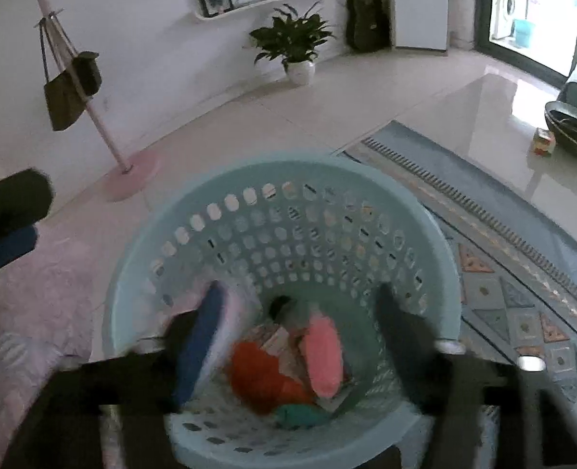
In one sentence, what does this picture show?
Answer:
A pale green perforated basket holding a few colourful items stands on a shiny tiled floor, with blurry dark gripper parts in front of it and a potted plant by the wall behind.
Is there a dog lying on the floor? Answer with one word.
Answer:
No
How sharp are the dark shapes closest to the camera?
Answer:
They are very blurry and out of focus.
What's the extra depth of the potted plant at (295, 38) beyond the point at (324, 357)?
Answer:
around 121.1 cm
